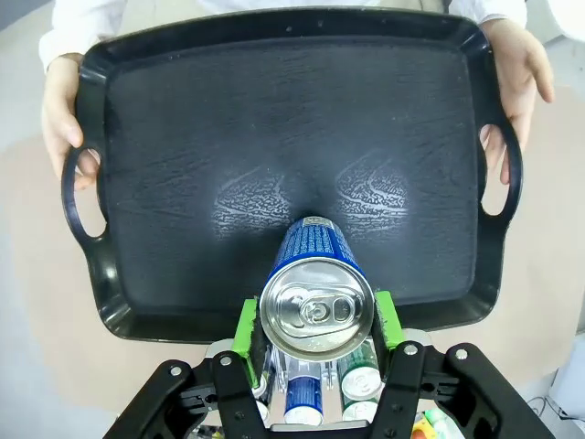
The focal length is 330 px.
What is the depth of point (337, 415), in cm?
53.5
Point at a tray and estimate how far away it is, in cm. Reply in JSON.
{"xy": [234, 125], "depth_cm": 27.6}
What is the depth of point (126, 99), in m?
0.273
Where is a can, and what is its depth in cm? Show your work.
Position in the image: (317, 296)
Edges: (260, 320), (360, 267)
Size in pixels = √((360 − 260)² + (320 − 267)²) = 113 px
Physical size ≈ 4.6 cm
Depth = focal length × physical size ÷ size in pixels = 330 × 4.6 ÷ 113 = 13.4 cm
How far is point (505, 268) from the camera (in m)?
0.478
